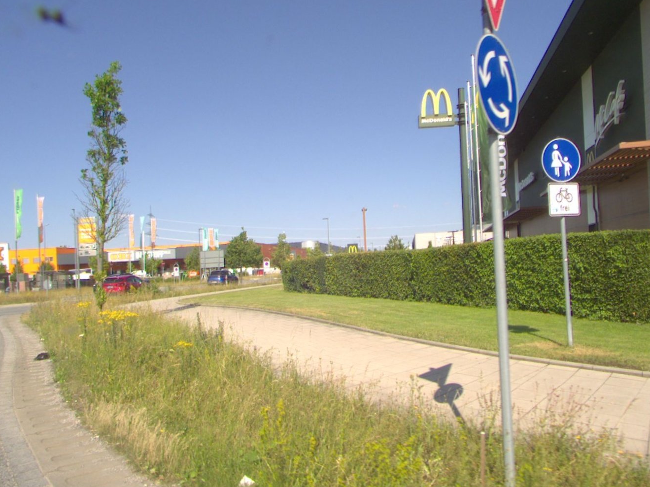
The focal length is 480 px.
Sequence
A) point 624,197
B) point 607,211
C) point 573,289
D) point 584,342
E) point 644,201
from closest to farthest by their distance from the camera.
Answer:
point 584,342 < point 573,289 < point 644,201 < point 624,197 < point 607,211

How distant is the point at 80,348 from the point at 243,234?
35.6m

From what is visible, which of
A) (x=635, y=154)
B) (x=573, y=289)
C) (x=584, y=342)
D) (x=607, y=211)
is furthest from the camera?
(x=607, y=211)

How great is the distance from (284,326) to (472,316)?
14.0 feet

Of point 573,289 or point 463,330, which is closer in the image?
point 463,330

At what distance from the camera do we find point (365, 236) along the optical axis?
4010 centimetres

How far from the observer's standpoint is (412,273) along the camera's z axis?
49.4ft

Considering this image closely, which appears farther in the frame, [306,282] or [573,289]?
[306,282]

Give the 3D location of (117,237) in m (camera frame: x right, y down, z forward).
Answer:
(-5.19, -0.15, 11.93)

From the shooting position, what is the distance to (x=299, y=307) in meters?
14.0

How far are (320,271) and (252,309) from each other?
6.37 metres

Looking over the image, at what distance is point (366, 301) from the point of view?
52.2ft

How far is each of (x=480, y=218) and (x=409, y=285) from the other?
1171 centimetres

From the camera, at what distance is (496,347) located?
23.7ft

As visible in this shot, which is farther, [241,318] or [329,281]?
[329,281]

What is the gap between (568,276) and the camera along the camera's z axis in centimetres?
1021

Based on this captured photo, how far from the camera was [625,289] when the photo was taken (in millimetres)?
9299

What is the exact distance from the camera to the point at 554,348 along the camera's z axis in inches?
277

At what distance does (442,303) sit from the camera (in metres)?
13.9

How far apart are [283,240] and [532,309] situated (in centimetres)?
4540

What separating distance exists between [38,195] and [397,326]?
4861 cm

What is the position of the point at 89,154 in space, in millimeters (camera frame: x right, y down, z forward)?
(-5873, -2114, 11974)

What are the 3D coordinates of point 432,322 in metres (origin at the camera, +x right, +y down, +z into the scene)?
(2.28, 1.61, 10.27)
